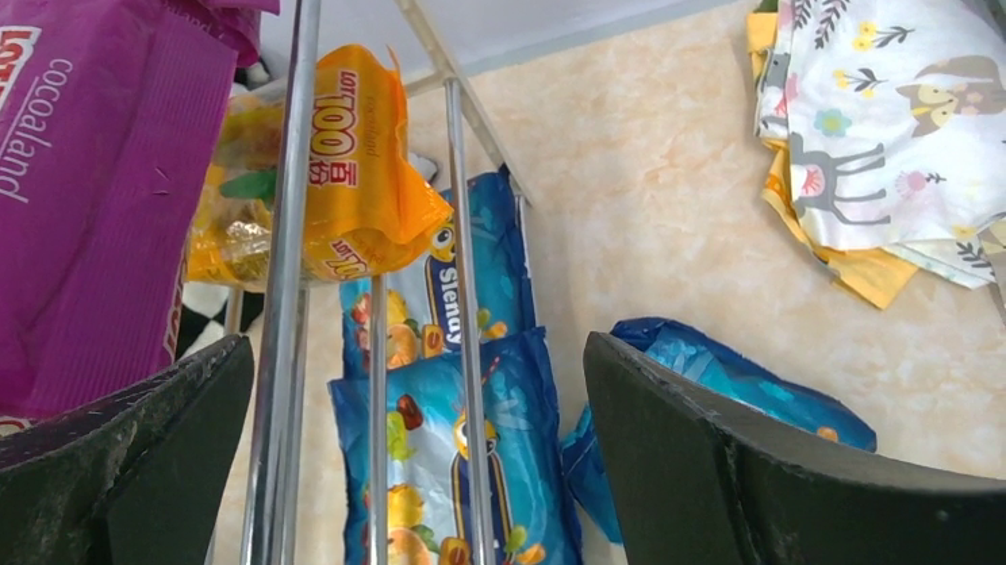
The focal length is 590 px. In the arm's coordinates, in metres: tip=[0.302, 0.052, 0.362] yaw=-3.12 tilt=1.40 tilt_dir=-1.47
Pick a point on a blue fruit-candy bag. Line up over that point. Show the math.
Blue fruit-candy bag: at (534, 510)
Spot straight below the gripper: (618, 505)
Offset right in the picture ≈ -0.048 m
Offset up in the picture ≈ -0.007 m
Picture right, in the arm's axes = (cos(yaw), sin(yaw)) = (cos(-3.12), sin(-3.12)) = (-1.000, -0.022)
Picture up, in the arm's axes = (-sin(yaw), cos(yaw)) = (0.022, -1.000)
Move = offset right · picture right + offset up · picture up = -0.048 · (-1.000, -0.022) + (-0.007) · (0.022, -1.000) = (0.048, 0.008) m
Target = tip + move = (0.302, 0.052) + (0.048, 0.008) = (0.350, 0.060) m
Distance to move = √(0.048² + 0.008²) = 0.049 m
Lined up before the move (within 0.02 m)? 0.049 ≥ 0.02, so no
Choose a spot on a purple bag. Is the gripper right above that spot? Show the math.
Purple bag: at (43, 150)
Spot straight below the gripper: (618, 505)
Offset right in the picture ≈ -0.067 m
Offset up in the picture ≈ 0.035 m
Picture right, in the arm's axes = (cos(yaw), sin(yaw)) = (cos(-3.12), sin(-3.12)) = (-1.000, -0.022)
Picture up, in the arm's axes = (-sin(yaw), cos(yaw)) = (0.022, -1.000)
Move = offset right · picture right + offset up · picture up = -0.067 · (-1.000, -0.022) + 0.035 · (0.022, -1.000) = (0.068, -0.034) m
Target = tip + move = (0.302, 0.052) + (0.068, -0.034) = (0.370, 0.018) m
Distance to move = √(0.068² + (-0.034)²) = 0.076 m
Lined up (within 0.02 m)? 0.076 ≥ 0.02, so no
